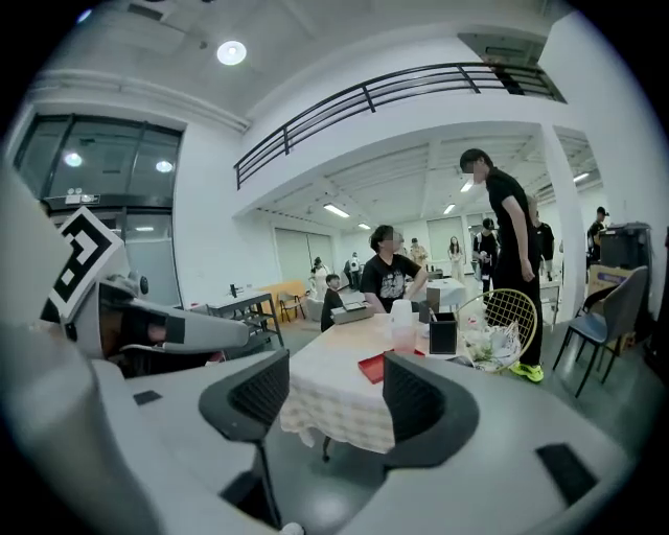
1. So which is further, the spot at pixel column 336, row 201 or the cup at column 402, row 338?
The spot at pixel column 336, row 201, it's more distant.
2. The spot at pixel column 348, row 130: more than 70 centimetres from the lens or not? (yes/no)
yes
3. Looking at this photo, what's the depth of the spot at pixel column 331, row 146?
Depth: 176 centimetres.
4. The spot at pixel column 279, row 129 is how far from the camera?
It's roughly 221 centimetres from the lens.
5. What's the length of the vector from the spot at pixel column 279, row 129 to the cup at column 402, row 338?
Straight line: 354 centimetres.
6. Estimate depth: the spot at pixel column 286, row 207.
359 centimetres from the camera.
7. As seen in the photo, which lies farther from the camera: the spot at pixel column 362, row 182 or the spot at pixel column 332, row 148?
The spot at pixel column 362, row 182 lies farther out.
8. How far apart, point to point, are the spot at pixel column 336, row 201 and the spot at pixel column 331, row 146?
Roughly 196 centimetres.
